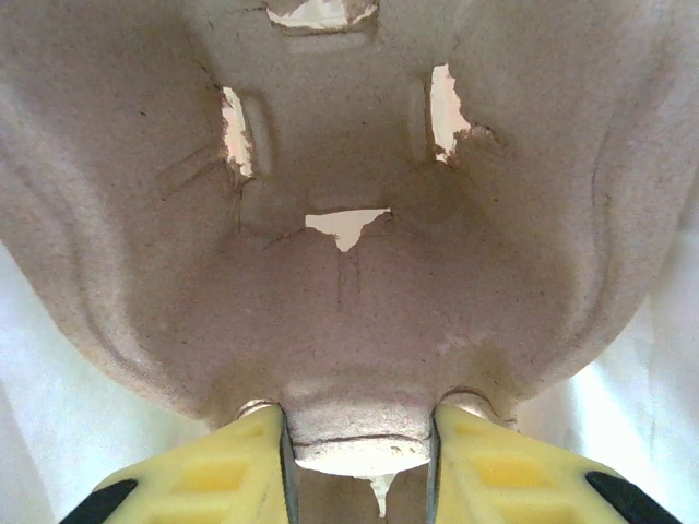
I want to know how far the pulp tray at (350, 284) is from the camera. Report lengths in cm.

around 11 cm

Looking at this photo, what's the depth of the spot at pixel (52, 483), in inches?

around 9 in

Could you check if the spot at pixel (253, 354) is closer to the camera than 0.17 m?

yes

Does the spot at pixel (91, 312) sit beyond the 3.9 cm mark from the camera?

yes

